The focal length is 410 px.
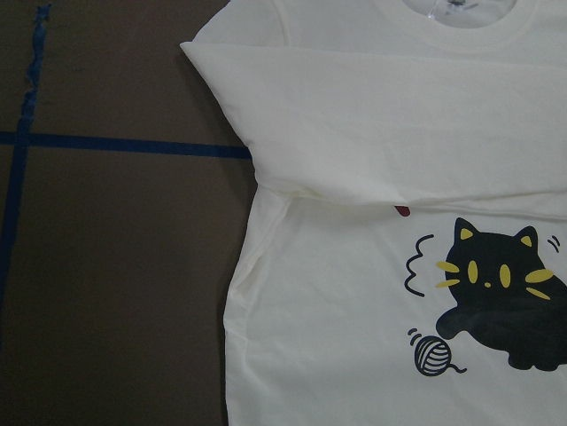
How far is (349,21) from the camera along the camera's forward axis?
38.2 centimetres

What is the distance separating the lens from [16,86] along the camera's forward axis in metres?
0.315

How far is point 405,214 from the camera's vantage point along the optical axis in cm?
34.6

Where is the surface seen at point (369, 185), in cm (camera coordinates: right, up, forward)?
(7.2, 2.5, 34.5)

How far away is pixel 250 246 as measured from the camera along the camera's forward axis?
0.315 m

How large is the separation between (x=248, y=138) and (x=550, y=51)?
1.093 feet

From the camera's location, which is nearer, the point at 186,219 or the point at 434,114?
the point at 186,219

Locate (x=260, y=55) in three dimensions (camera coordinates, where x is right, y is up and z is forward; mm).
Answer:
(-21, 138, 357)

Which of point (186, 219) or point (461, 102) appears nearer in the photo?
point (186, 219)

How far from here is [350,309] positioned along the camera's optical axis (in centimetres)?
31.7

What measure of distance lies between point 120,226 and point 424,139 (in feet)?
0.871

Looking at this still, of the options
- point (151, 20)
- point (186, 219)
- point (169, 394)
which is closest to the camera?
point (169, 394)

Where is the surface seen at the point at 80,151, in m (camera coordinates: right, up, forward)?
(-0.154, 0.048, 0.312)

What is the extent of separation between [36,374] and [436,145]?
0.358 metres

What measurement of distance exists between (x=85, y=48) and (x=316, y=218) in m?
0.231

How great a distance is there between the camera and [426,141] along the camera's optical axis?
1.206 feet

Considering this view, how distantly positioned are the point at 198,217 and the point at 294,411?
6.27 inches

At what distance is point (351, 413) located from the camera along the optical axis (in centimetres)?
30.6

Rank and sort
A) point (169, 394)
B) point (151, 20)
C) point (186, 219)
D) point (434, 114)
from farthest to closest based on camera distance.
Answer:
point (434, 114), point (151, 20), point (186, 219), point (169, 394)

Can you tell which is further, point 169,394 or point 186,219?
point 186,219

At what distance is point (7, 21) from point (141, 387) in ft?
0.985

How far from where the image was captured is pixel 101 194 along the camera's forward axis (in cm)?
30.8

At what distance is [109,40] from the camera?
13.24 inches
